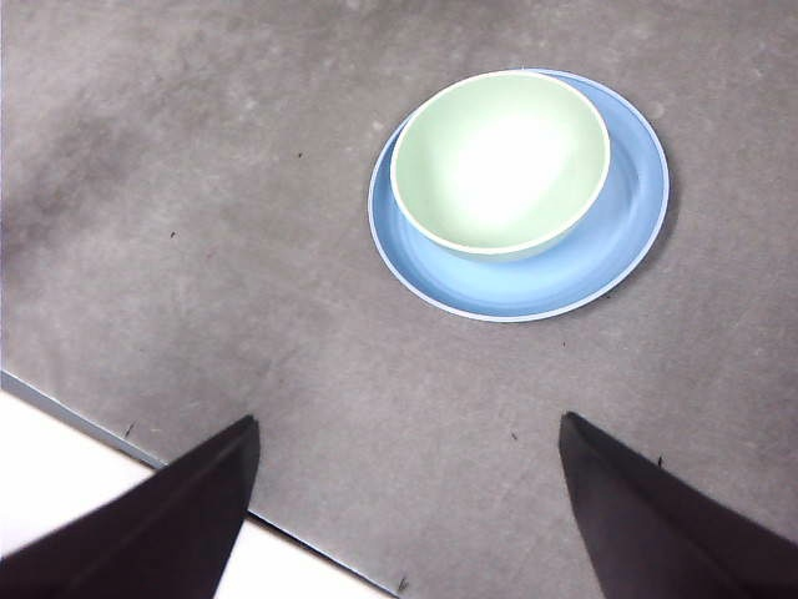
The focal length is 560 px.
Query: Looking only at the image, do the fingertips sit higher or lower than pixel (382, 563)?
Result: The fingertips are higher in the image.
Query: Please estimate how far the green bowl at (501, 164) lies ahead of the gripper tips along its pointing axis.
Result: 32.3 centimetres in the pointing direction.
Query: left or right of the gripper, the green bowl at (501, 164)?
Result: The answer is right.
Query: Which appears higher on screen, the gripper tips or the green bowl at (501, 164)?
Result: In the photo, the green bowl at (501, 164) appears higher than the gripper tips.
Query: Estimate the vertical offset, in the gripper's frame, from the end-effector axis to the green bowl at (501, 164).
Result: Should be 1.3 centimetres up.
